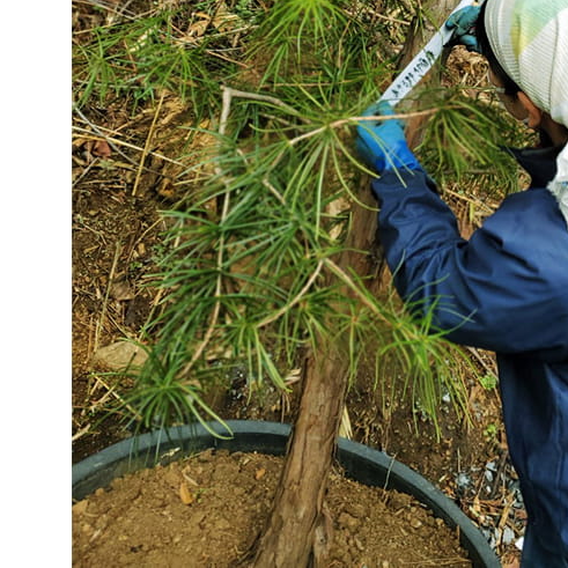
Question: How wide is the blue rubber glove seen at column 383, row 141 from the gripper's point of view?
Answer: 0.09 metres.

Question: How much distance separates the camera from the blue rubber glove seen at column 383, row 141?
Answer: 1.64 metres.

